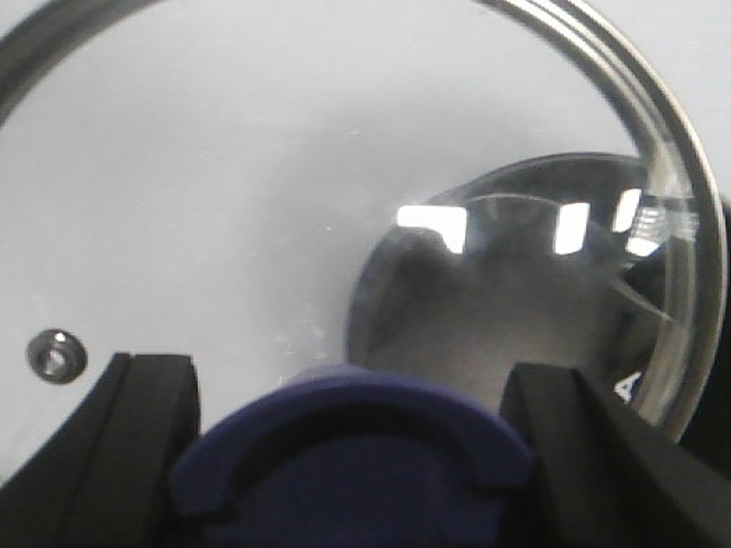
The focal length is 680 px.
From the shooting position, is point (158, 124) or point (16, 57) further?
point (158, 124)

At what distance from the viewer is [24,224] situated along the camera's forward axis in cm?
30.3

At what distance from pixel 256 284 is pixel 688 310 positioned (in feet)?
0.610

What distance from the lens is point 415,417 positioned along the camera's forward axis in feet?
0.303

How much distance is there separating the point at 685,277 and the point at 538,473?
0.432 ft

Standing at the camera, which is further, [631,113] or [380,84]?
[380,84]

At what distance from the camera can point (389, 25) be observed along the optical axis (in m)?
0.315

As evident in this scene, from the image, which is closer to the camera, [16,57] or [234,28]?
[16,57]

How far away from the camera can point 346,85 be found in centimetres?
31.5

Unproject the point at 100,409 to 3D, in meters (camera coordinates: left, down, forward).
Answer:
(0.037, 0.019, 0.095)

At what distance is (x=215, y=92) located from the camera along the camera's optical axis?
0.308 metres

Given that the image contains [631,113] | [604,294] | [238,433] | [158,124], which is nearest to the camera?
[238,433]

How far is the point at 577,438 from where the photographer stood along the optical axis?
0.316 ft

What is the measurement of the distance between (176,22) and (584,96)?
193mm

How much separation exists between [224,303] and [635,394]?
7.21 inches

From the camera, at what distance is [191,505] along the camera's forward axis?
9.0 centimetres

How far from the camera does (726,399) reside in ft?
0.993

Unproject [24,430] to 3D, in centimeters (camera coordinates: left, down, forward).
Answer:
(15.2, 7.0, 30.5)

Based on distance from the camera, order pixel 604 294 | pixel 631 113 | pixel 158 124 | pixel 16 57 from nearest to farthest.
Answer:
pixel 16 57, pixel 631 113, pixel 604 294, pixel 158 124

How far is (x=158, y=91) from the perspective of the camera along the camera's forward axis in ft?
1.000

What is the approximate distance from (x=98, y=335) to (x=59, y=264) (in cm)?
3.7

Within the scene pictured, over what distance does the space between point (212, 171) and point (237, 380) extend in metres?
0.098

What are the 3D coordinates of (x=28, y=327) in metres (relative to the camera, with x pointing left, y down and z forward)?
(0.152, 0.024, 0.307)
